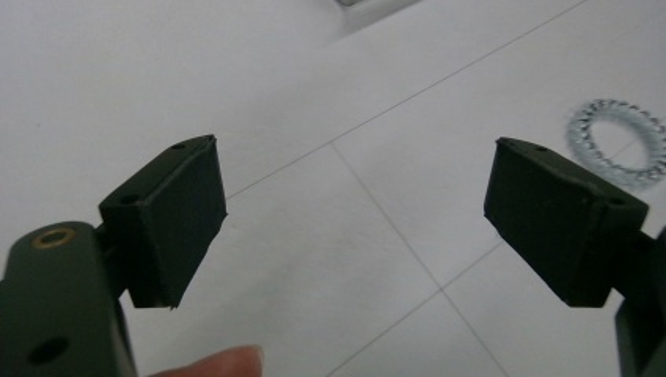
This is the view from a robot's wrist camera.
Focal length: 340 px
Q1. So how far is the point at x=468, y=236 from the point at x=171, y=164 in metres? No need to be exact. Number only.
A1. 0.14

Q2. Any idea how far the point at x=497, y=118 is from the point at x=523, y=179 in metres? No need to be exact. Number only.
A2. 0.12

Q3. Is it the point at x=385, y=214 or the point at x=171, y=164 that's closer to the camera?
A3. point at x=171, y=164

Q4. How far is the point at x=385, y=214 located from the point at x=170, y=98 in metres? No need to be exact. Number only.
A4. 0.14

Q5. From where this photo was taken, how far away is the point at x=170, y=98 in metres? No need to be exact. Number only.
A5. 0.19

